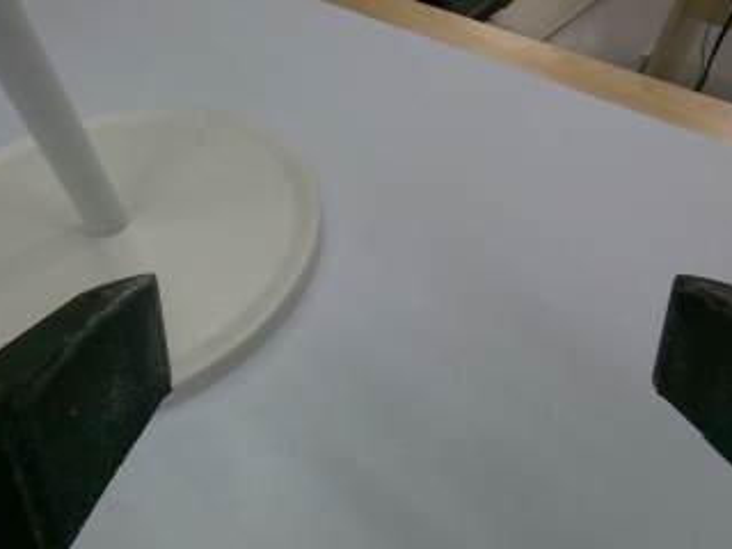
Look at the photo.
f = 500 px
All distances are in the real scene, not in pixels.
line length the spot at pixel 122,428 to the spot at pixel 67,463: 1.3 cm
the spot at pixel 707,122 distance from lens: 35.8 cm
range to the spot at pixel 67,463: 6.5 cm
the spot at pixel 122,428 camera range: 7.8 cm
